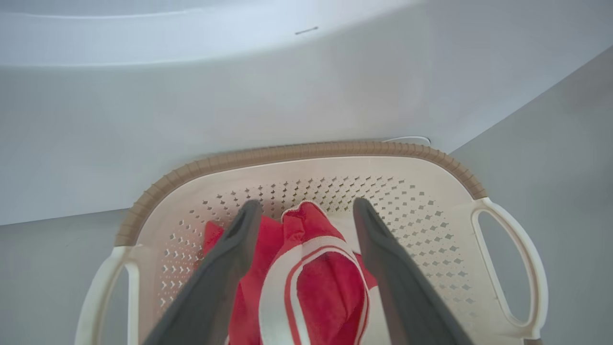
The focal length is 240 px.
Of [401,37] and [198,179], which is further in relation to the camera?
[198,179]

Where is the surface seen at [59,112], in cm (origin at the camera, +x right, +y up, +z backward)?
(-14.1, 3.2, -12.9)

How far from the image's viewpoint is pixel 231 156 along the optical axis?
19.1 cm

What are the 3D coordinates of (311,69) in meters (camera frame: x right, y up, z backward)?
(0.004, 0.056, -0.135)

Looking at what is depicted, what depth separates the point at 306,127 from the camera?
0.587 feet

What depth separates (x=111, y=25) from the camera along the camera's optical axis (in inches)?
3.90

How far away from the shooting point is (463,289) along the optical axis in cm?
20.9

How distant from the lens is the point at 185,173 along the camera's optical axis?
0.629ft

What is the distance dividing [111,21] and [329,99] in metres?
0.12

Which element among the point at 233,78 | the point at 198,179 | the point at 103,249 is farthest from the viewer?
the point at 103,249

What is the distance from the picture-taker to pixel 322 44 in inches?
4.88

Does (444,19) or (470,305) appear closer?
(444,19)

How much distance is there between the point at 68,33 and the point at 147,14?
0.122ft

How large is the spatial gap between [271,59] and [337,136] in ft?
0.29

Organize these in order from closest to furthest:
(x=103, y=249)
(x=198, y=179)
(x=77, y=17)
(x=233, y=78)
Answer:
(x=77, y=17)
(x=233, y=78)
(x=198, y=179)
(x=103, y=249)

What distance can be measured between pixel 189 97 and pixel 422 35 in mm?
133

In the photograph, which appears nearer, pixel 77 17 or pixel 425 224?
pixel 77 17

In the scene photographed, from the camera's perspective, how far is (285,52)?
0.13m

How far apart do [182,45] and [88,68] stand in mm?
50

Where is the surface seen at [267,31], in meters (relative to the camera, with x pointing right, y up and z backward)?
(-0.018, 0.067, -0.115)

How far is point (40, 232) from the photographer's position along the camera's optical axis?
0.956 feet

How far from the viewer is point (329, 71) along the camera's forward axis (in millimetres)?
137
